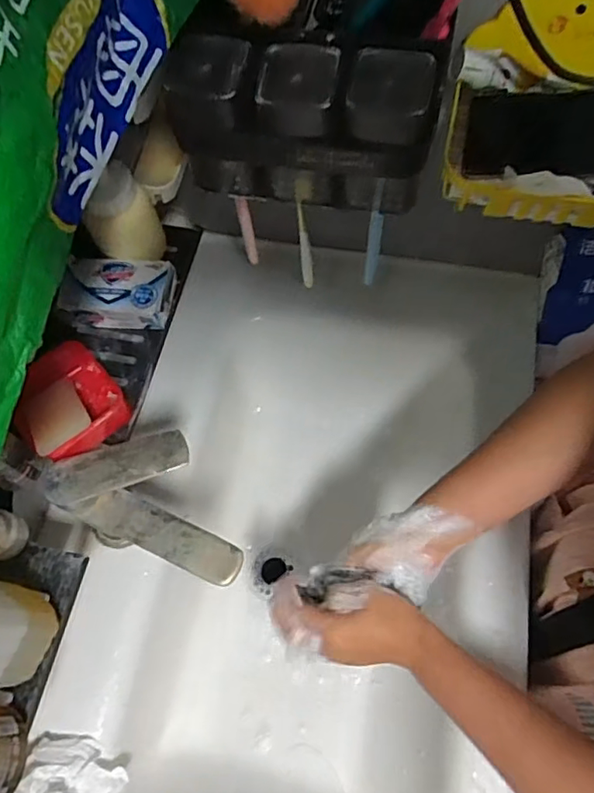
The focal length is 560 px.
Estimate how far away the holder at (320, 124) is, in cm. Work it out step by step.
Edges: (166, 103), (434, 131)
Physical size: about 22.7 cm
Size in the image = sqrt((434 - 166)^2 + (131 - 103)^2) = 269 px
Depth = focal length * physical size / size in the image = 560 * 22.7 / 269 = 47.3 cm
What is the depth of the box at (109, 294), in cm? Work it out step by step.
Edges: (58, 292), (173, 297)
Physical size: about 11.0 cm
Size in the image = sqrt((173 - 58)^2 + (297 - 292)^2) = 115 px
Depth = focal length * physical size / size in the image = 560 * 11.0 / 115 = 53.6 cm
